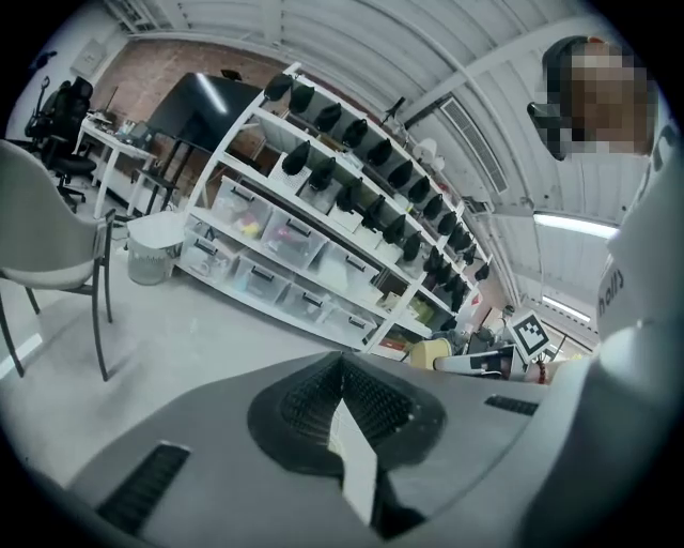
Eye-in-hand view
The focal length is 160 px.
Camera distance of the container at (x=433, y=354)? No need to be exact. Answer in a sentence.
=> Looking through the camera, the container at (x=433, y=354) is about 241 millimeters away.
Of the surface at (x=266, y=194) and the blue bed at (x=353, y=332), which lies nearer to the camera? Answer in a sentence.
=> I'd need a view that shows the blue bed, and this one doesn't.
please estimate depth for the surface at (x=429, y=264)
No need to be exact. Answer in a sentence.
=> The camera sees the surface at (x=429, y=264) at a depth of 1343 millimeters.
